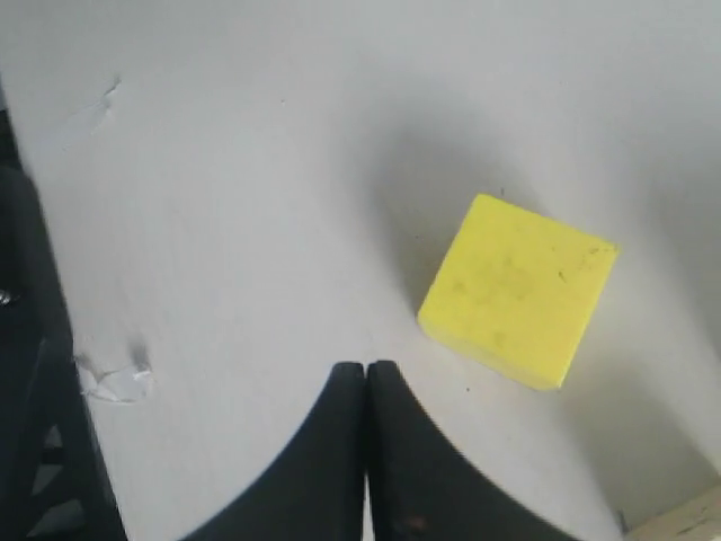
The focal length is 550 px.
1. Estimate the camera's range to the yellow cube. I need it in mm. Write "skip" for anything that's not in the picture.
217mm.
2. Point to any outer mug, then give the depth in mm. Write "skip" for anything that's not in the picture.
skip
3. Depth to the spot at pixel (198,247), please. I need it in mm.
319mm.
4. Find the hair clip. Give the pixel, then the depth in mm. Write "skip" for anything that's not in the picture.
skip
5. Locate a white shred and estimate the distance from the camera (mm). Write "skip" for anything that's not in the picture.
(113,378), 308mm
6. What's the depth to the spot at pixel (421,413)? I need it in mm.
94mm.
